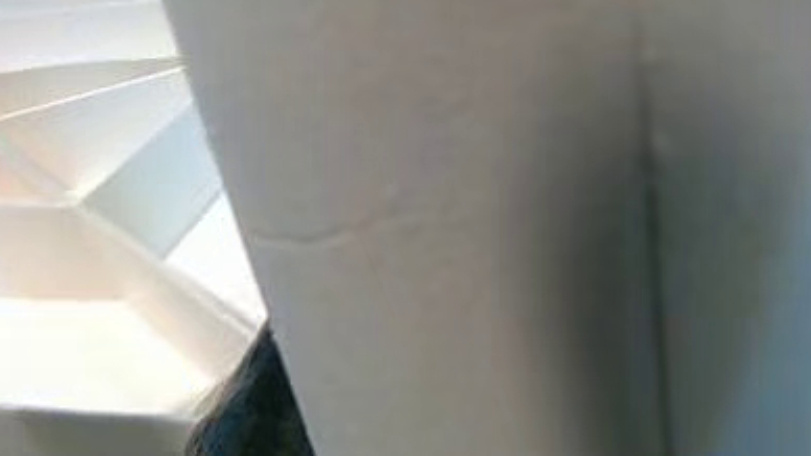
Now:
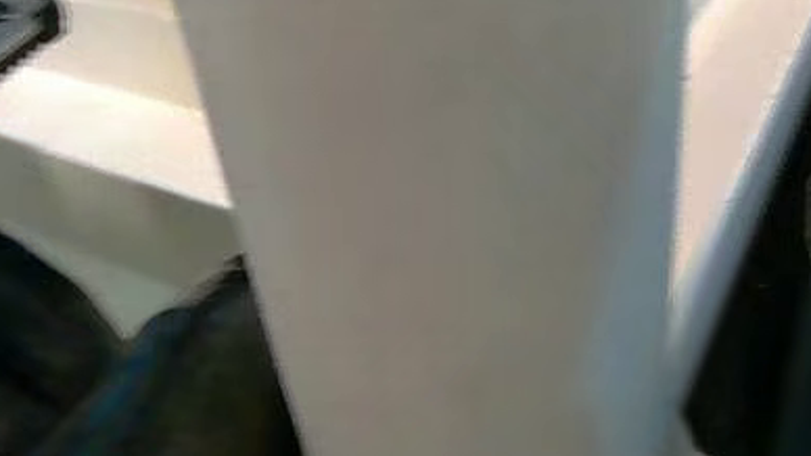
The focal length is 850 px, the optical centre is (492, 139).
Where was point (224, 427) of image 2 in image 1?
out of view
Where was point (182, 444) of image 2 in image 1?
out of view
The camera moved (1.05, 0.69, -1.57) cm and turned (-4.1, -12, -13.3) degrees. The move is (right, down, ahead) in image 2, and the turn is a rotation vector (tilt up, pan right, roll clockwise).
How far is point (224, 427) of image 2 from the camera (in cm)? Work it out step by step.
Match in image 1: out of view, so can't triangulate
Depth by eye: about 6.5 cm
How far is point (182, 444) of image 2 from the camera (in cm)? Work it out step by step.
Match in image 1: out of view, so can't triangulate
Depth by eye: about 6.3 cm
